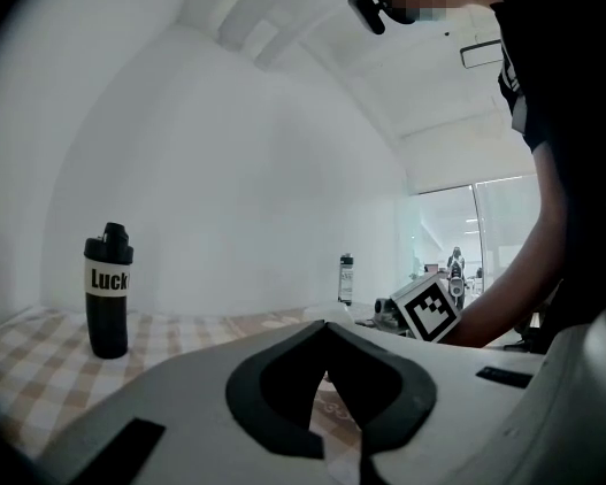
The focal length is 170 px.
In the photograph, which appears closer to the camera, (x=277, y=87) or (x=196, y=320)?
(x=196, y=320)

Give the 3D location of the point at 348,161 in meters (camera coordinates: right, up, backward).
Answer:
(0.300, 0.546, -1.059)

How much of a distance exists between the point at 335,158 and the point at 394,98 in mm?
1680

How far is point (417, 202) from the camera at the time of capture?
7.108ft

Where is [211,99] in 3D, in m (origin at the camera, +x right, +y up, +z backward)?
(-0.368, 0.532, -0.510)

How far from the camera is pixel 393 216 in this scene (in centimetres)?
148.8

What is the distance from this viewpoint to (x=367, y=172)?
1.217 metres

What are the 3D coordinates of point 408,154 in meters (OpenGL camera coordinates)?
(1.597, 1.357, -2.160)

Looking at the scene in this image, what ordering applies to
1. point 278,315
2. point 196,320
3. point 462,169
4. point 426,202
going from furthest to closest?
point 426,202, point 462,169, point 278,315, point 196,320

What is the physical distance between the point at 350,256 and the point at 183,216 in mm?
720

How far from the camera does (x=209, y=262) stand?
53.0cm

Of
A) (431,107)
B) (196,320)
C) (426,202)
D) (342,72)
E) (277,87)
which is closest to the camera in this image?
(196,320)

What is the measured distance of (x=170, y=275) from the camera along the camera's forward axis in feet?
1.485

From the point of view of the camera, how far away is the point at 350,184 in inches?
41.24

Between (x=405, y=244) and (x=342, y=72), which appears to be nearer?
(x=342, y=72)

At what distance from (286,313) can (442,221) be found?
9.474 ft

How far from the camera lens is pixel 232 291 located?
571mm

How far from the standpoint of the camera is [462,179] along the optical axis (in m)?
1.746

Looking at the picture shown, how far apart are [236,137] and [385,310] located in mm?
723

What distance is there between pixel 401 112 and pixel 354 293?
94.11 inches

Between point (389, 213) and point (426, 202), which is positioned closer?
point (389, 213)

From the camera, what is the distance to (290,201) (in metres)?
0.743

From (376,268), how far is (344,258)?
1.662 ft
